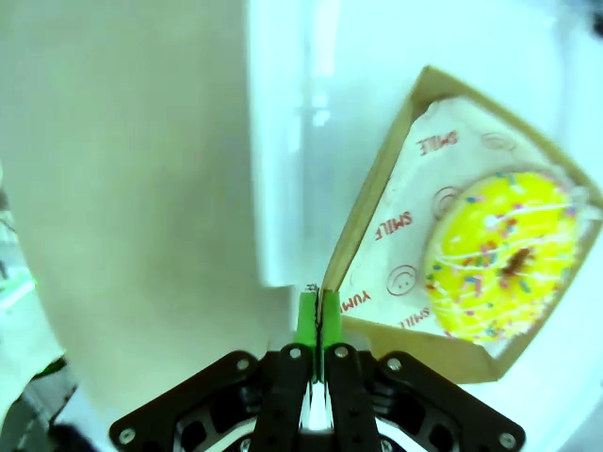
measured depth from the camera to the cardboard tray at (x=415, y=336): 17.6cm.
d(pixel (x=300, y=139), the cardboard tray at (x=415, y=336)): 12.1cm.
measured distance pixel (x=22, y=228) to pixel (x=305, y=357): 27.7cm.
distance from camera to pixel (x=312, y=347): 11.3cm.
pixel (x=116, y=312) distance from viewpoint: 24.5cm.
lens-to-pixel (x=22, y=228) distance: 22.5cm.
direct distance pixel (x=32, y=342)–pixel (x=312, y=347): 49.2cm.
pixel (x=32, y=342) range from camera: 37.1cm.
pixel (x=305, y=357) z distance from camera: 10.4cm.
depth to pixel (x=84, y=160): 19.3cm.
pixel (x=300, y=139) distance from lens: 15.6cm.
